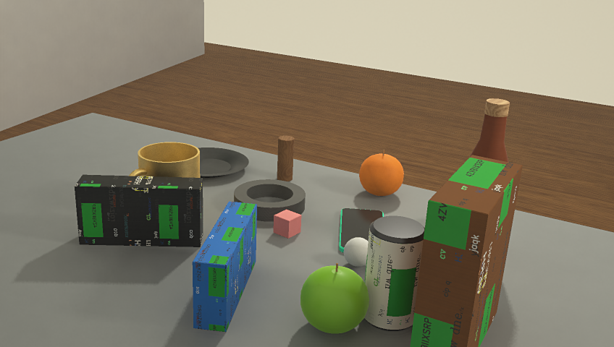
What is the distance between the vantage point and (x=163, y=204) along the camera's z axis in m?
0.929

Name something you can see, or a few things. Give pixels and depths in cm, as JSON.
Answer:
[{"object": "box", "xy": [140, 210], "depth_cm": 93.1}, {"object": "cylinder", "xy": [285, 158], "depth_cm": 118.4}]

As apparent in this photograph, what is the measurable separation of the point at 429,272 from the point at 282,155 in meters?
0.547

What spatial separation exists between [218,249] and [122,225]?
23.0cm

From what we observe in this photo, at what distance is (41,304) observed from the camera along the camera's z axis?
80.3 centimetres

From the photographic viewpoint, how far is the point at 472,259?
65.2cm

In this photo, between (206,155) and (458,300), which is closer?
(458,300)

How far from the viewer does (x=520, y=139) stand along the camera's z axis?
4.141 m

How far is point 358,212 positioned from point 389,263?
32.6 cm

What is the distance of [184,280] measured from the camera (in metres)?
0.871

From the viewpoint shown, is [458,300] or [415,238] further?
[415,238]

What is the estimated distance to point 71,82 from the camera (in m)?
4.357

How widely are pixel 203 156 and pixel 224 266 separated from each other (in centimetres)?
57.1

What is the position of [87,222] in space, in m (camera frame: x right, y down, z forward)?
(-0.304, 0.068, 0.933)

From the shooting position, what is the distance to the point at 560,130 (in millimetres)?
4369

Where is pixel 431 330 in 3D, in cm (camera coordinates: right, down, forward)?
(12.9, 16.3, 69.8)

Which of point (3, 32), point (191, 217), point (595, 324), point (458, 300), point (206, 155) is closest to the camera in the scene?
point (458, 300)

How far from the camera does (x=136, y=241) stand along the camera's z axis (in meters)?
0.948
